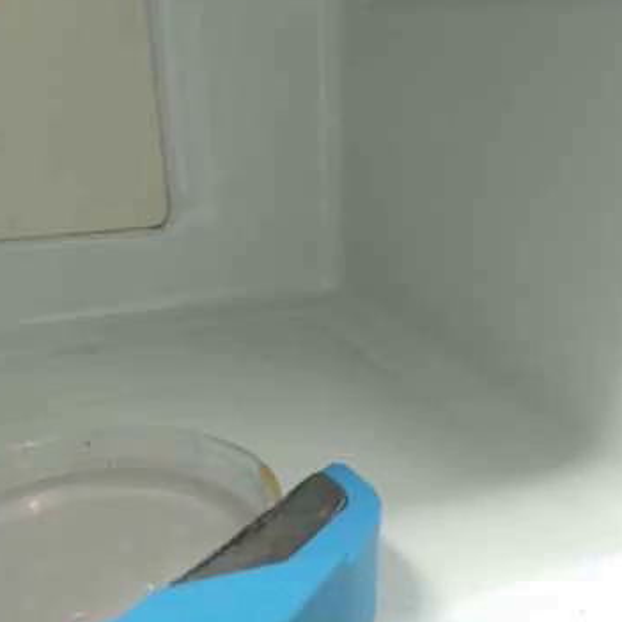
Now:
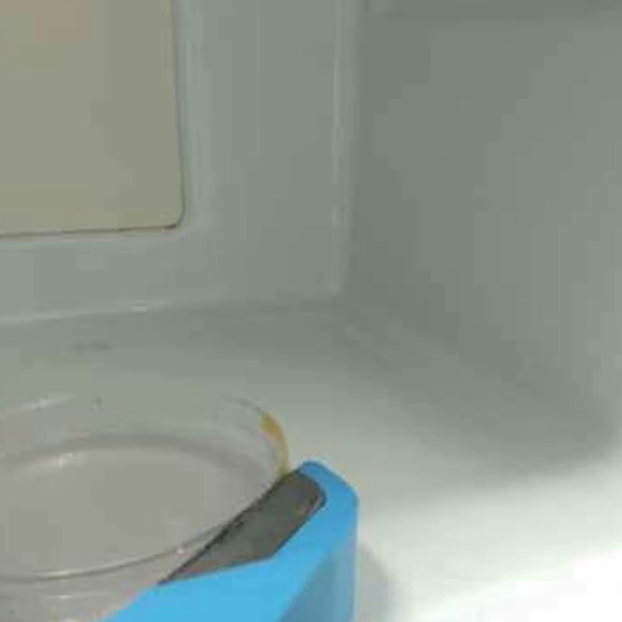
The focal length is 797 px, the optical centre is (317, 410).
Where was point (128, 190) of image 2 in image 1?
[111, 192]
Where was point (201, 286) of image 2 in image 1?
[190, 286]
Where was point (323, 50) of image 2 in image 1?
[306, 41]
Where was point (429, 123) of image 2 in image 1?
[413, 115]
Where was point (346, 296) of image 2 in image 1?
[339, 293]
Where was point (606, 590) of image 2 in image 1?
[569, 613]
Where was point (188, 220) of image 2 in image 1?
[175, 219]
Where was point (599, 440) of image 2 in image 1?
[581, 446]
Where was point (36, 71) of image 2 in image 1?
[11, 75]
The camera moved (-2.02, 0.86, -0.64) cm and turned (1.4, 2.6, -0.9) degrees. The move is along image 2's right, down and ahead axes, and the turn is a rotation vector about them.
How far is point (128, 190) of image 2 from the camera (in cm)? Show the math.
Match in image 1: (111, 192)
Lens distortion: small
Without the rotation = (111, 192) rotated by (-1.4, -2.6, 0.9) degrees = (77, 207)
Disparity in x = 77 − 128 = -51 px
Pixels from centre = 77 − 317 = -240 px
Depth = (focal length × move right − pixels from centre × move ahead) ÷ disparity = (797 × (-2.02) − (-240) × (-0.64)) ÷ (-51) = (-1609.94 − 153.6) ÷ (-51) = -1763.54 ÷ (-51) = 34.6 cm
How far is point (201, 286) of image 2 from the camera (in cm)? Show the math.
Match in image 1: (190, 286)
Lens distortion: small
Without the rotation = (190, 286) rotated by (-1.4, -2.6, 0.9) degrees = (155, 303)
Disparity in x = 155 − 201 = -46 px
Pixels from centre = 155 − 317 = -162 px
Depth = (focal length × move right − pixels from centre × move ahead) ÷ disparity = (797 × (-2.02) − (-162) × (-0.64)) ÷ (-46) = (-1609.94 − 103.68) ÷ (-46) = -1713.62 ÷ (-46) = 37.3 cm
